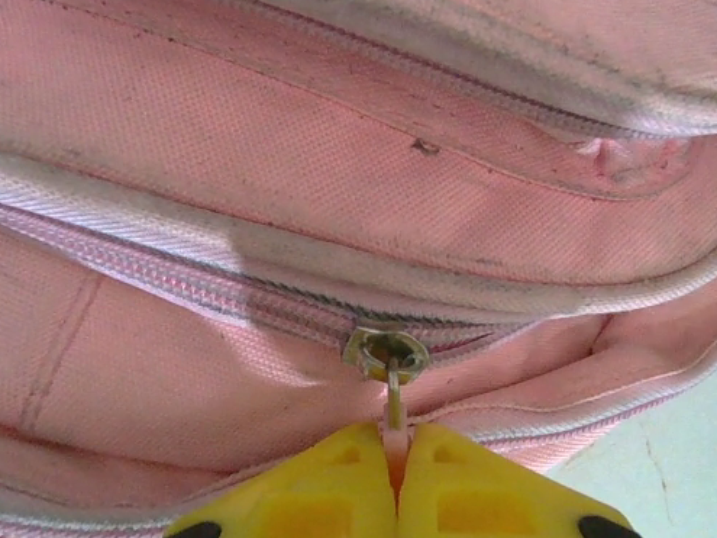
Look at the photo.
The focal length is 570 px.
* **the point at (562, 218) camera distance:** 0.103m
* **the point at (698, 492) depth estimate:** 0.215m
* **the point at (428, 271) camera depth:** 0.096m
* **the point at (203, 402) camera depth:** 0.106m
